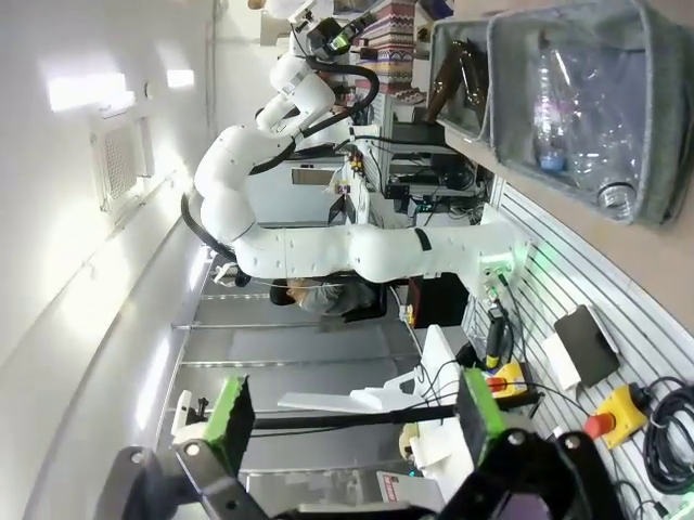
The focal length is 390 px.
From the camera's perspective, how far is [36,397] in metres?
1.49

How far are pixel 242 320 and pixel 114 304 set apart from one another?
5.922 ft

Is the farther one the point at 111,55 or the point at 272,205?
the point at 272,205

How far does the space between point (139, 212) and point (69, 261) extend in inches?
43.50

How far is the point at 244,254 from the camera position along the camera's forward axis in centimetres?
76.8

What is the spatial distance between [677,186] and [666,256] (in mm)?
79

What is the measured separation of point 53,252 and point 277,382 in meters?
2.36

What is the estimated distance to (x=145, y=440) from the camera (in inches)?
106.93

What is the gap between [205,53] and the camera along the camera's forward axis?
4649 millimetres

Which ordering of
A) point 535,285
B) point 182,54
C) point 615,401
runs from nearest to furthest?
point 615,401, point 535,285, point 182,54

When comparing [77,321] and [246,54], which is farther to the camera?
[246,54]

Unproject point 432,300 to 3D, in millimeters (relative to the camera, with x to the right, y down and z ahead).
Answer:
(500, 195, 2268)

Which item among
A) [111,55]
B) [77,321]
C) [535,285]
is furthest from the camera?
[111,55]

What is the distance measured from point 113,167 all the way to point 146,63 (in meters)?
1.18

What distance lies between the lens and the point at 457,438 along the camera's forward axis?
0.95 meters

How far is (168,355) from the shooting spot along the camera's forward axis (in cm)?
345.4

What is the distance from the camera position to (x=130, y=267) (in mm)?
2733

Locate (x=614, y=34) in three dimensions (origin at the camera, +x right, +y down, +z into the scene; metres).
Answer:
(0.281, -0.246, 0.288)

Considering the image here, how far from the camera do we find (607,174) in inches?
15.63

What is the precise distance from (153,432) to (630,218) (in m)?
3.54

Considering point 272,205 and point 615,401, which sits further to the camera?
point 272,205

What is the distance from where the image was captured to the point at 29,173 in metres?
1.48

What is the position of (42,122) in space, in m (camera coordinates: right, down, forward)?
(-1.640, -0.780, 1.539)
